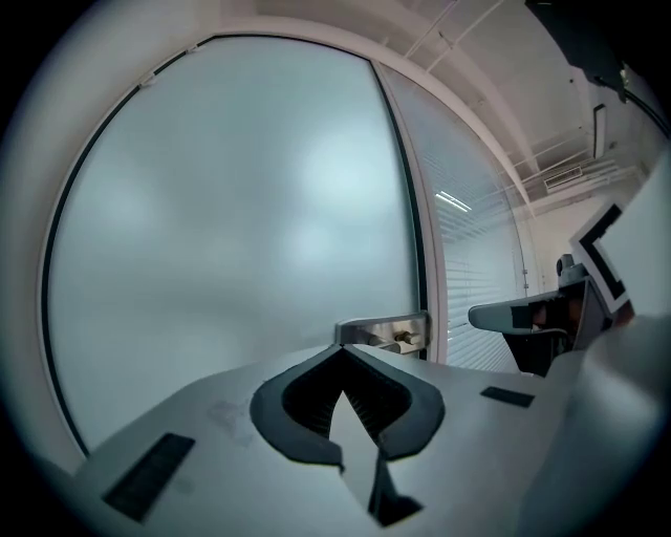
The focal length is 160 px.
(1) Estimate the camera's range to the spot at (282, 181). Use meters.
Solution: Its depth is about 0.232 meters.
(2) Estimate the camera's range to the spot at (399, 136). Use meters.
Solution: Its depth is about 0.357 meters.
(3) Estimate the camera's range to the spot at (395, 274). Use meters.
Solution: Its depth is about 0.286 meters.
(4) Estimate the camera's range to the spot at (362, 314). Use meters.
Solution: Its depth is about 0.249 meters.
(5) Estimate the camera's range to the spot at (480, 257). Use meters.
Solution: Its depth is about 0.443 meters.
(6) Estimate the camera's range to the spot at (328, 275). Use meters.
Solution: Its depth is about 0.240 meters.
